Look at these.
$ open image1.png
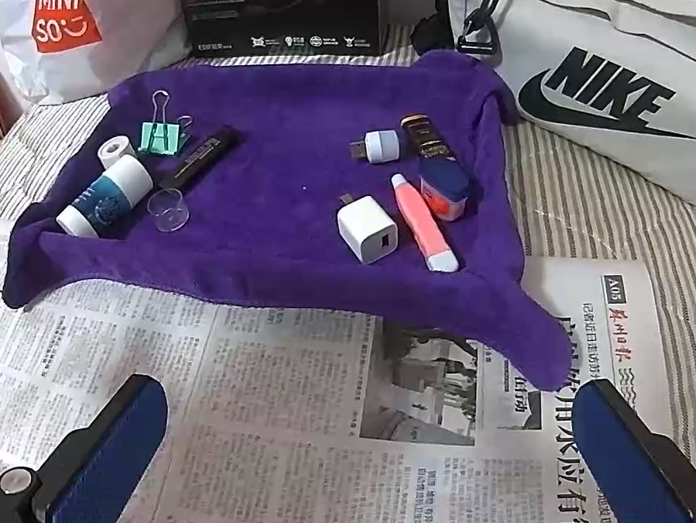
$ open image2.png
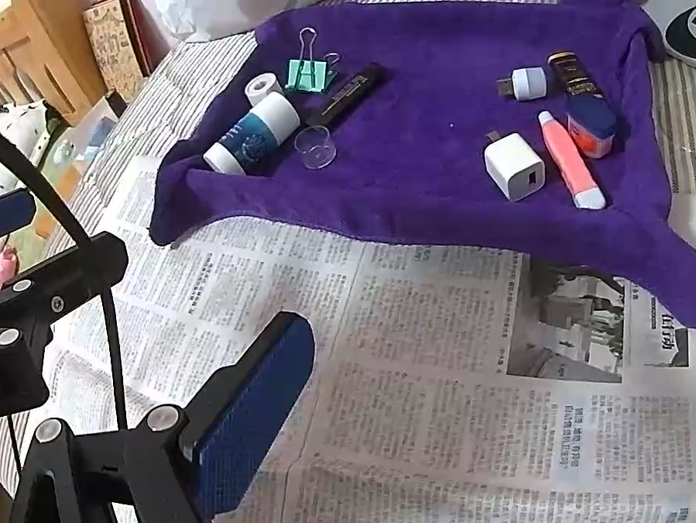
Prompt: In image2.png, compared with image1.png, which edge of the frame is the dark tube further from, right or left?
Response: left

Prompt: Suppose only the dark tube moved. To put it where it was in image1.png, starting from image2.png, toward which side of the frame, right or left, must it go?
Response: left

